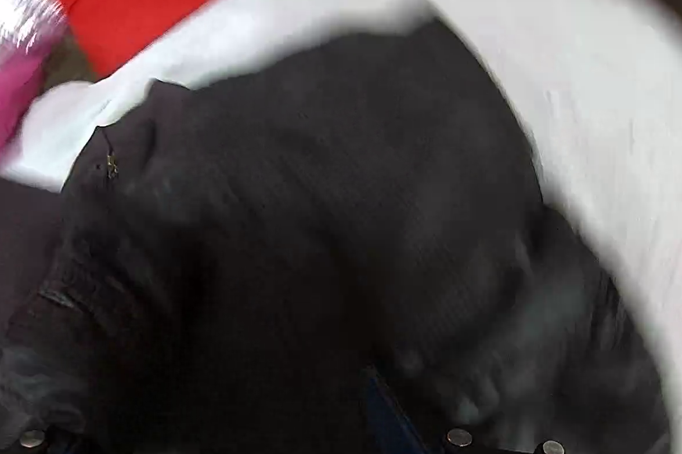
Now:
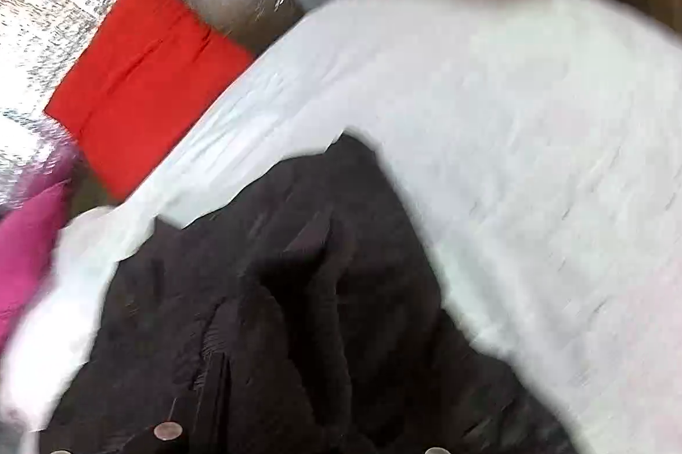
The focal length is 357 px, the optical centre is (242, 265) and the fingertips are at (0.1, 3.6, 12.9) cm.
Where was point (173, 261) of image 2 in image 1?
[172, 123]
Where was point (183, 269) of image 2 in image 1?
[183, 131]
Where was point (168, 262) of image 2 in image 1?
[164, 124]
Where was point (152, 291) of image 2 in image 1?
[141, 152]
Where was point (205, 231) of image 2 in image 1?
[221, 94]
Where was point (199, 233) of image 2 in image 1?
[212, 96]
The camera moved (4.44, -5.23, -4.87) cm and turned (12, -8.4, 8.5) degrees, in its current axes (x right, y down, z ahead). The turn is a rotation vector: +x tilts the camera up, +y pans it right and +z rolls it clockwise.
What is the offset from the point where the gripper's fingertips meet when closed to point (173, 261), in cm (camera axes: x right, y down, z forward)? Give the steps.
In image 1: (172, 123)
Lens distortion: too large to triangulate
Depth by eye ≈ 35.3 cm
Right of the camera = (x − centre x) × depth / focal length = (173 − 242) × 35.3 / 357 = -6.8 cm
Down from the camera = (y − centre y) × depth / focal length = (261 − 265) × 35.3 / 357 = -0.4 cm
Offset = (right, down, depth) − fingertips = (-6.8, -0.4, 35.3) − (0.1, 3.6, 12.9) = (-6.9, -4.0, 22.4) cm
Is that point where the fingertips would close? no
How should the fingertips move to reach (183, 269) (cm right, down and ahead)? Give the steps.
In image 1: (183, 131)
Lens distortion: too large to triangulate
Depth by eye ≈ 33.1 cm
Right of the camera = (x − centre x) × depth / focal length = (183 − 242) × 33.1 / 357 = -5.5 cm
Down from the camera = (y − centre y) × depth / focal length = (269 − 265) × 33.1 / 357 = 0.4 cm
Offset = (right, down, depth) − fingertips = (-5.5, 0.4, 33.1) − (0.1, 3.6, 12.9) = (-5.6, -3.2, 20.2) cm
Is that point where the fingertips would close? no
